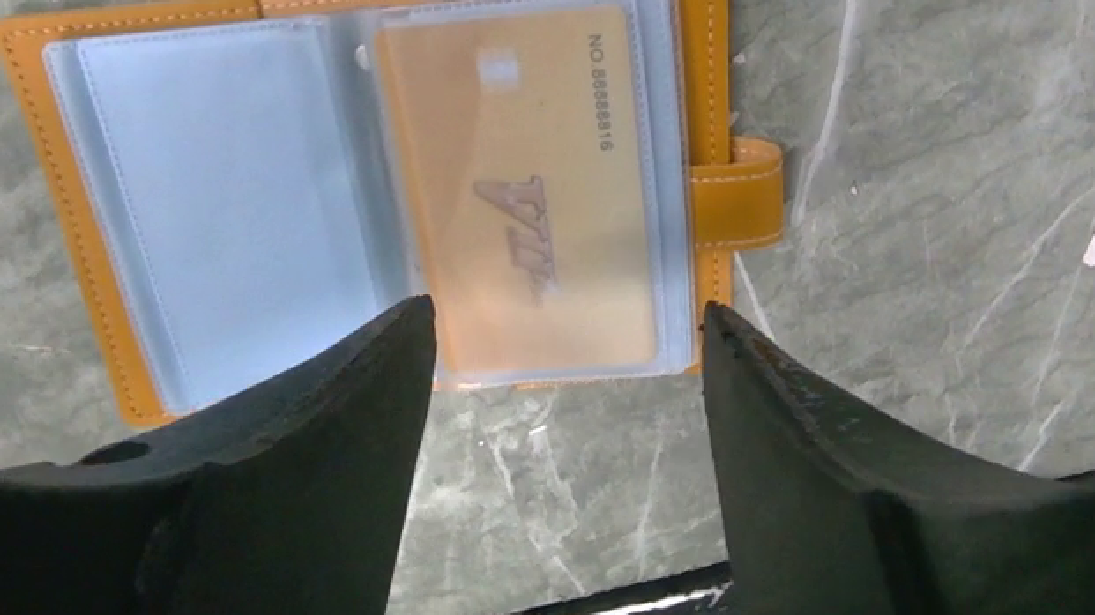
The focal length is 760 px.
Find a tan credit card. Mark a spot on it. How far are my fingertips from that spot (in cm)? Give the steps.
Where the fingertips would meet: at (566, 316), depth: about 14.9 cm
Tan credit card: at (508, 85), depth: about 16.3 cm
Ahead = object depth - fingertip depth = 16.3 - 14.9 = 1.4 cm
Right of the fingertips: about -1.3 cm
Down from the fingertips: about -4.8 cm
Total distance = sqrt(ahead^2 + right^2 + down^2) = sqrt(1.4^2 + (-1.3)^2 + (-4.8)^2) = 5.2 cm
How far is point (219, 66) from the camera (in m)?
0.165
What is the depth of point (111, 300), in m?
0.187
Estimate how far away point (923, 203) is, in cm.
18.9
